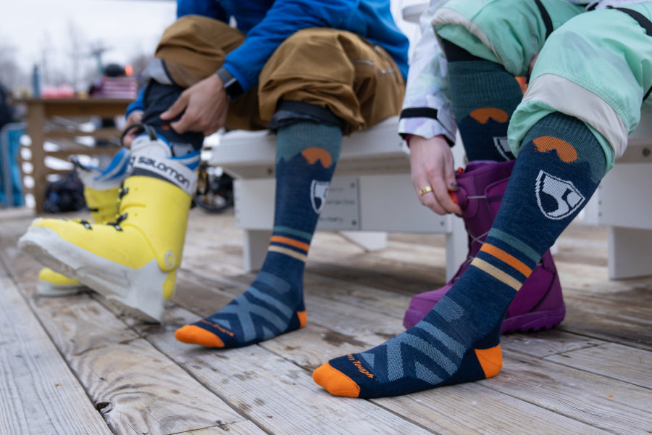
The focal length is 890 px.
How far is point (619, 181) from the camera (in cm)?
160.3
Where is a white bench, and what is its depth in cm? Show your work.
Position in the image: (348, 199)
Opposite edges: (209, 162), (461, 221)
Size in pixels = √((461 − 209)² + (221 − 162)²) = 259 px
Physical size ≈ 52.9 cm
Distance = focal length × physical size ÷ size in pixels = 890 × 52.9 ÷ 259 = 181.8 cm
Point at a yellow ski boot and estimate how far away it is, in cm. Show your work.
Position in the image: (128, 238)
Opposite edges: (83, 282), (198, 151)
Size in pixels = √((198 − 83)² + (282 − 151)²) = 174 px
Physical size ≈ 27.2 cm
Distance = focal length × physical size ÷ size in pixels = 890 × 27.2 ÷ 174 = 139.1 cm
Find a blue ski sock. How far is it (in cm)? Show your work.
Position in the image: (489, 274)
Opposite edges: (385, 396), (593, 137)
Size in pixels = √((593 − 385)² + (396 − 137)²) = 332 px
Physical size ≈ 40.8 cm
Distance = focal length × physical size ÷ size in pixels = 890 × 40.8 ÷ 332 = 109.4 cm
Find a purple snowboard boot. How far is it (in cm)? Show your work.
Position in the image: (478, 225)
Opposite edges: (466, 166), (524, 330)
Size in pixels = √((524 − 466)² + (330 − 166)²) = 174 px
Physical size ≈ 25.6 cm
Distance = focal length × physical size ÷ size in pixels = 890 × 25.6 ÷ 174 = 130.9 cm
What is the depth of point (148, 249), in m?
1.39
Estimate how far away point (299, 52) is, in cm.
141.1
